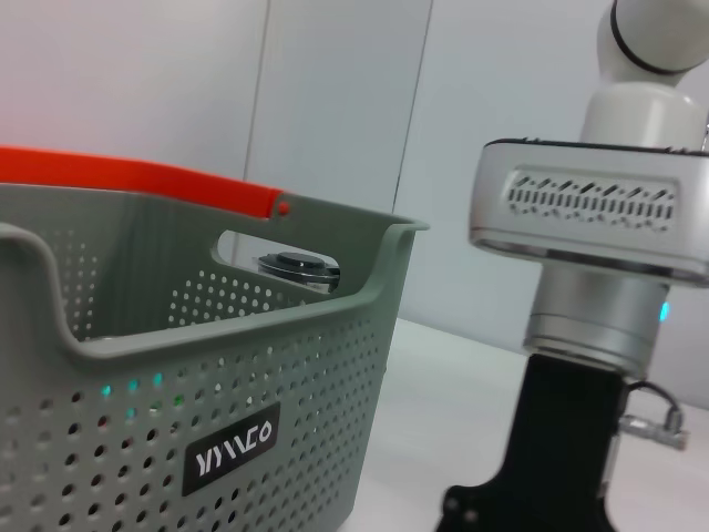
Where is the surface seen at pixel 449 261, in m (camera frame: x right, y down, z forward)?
(0.148, -0.013, 0.982)

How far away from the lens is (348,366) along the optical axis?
0.351 m

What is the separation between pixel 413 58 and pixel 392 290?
2.211 feet

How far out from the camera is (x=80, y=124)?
498 millimetres

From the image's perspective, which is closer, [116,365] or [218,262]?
[116,365]

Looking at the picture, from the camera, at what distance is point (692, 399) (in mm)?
829

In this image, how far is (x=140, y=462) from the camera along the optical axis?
230mm

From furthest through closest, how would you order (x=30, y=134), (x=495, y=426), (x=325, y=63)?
(x=325, y=63)
(x=495, y=426)
(x=30, y=134)

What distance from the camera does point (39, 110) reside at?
0.467 metres

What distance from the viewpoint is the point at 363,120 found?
88.0 centimetres

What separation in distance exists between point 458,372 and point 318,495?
0.456m

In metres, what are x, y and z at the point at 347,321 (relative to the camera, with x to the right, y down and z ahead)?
(0.000, 0.026, 0.335)

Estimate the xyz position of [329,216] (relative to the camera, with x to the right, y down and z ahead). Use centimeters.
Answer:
(-1.2, -3.6, 45.5)

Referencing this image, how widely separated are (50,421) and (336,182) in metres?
0.676

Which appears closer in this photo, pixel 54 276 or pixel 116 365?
pixel 54 276

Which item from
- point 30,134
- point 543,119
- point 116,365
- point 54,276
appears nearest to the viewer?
point 54,276

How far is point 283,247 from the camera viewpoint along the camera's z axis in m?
0.775

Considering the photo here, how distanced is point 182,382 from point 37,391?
0.055 metres

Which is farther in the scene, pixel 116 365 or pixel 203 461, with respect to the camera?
pixel 203 461

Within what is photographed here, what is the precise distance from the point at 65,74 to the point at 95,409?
1.133 ft

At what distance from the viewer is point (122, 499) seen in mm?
229

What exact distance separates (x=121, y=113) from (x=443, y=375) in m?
0.444

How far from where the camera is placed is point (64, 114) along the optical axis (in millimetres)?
485
